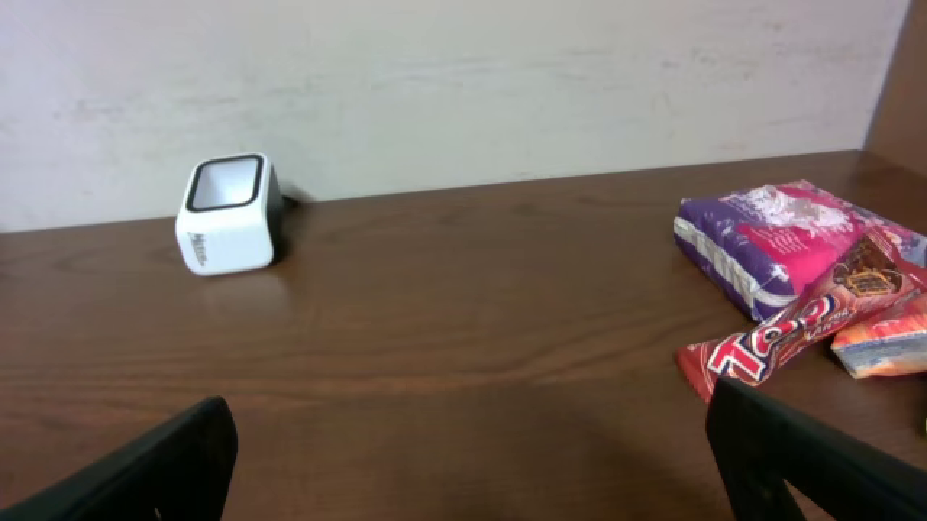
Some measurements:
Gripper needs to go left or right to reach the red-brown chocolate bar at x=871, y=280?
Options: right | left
right
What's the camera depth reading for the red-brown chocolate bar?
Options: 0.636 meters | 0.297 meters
0.297 meters
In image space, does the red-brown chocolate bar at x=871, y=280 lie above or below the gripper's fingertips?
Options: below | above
above
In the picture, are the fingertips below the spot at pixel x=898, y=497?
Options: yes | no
no
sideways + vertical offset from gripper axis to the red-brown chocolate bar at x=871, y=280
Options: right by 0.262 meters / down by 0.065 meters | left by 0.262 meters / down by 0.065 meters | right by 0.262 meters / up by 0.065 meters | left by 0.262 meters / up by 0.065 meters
right by 0.262 meters / down by 0.065 meters
